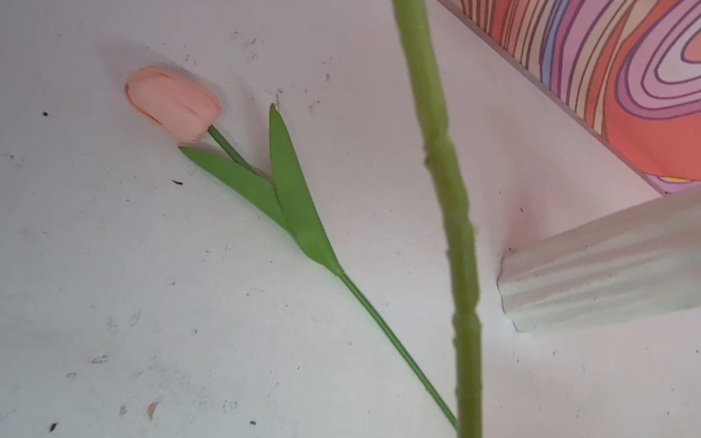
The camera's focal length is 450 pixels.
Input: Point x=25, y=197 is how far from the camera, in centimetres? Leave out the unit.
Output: 27.3
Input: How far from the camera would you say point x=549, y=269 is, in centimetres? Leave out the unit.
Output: 34.9
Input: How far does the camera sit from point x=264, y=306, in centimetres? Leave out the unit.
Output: 30.6
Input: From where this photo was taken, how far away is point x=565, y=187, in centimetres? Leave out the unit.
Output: 49.6
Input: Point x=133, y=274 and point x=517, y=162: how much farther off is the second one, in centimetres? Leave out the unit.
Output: 18.4
